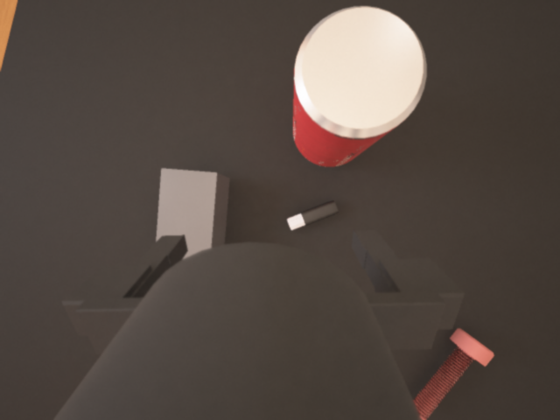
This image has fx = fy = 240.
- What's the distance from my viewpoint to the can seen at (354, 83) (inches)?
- The camera is 5.1 inches from the can seen at (354, 83).
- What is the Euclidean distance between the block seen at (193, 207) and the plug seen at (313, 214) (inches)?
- ~4.4 inches
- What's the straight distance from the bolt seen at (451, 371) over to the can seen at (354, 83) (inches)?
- That's roughly 10.4 inches.
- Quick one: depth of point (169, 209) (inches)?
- I'd estimate 8.1 inches.
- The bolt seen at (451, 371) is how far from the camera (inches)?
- 8.6 inches.
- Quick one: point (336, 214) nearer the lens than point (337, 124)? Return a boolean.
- False
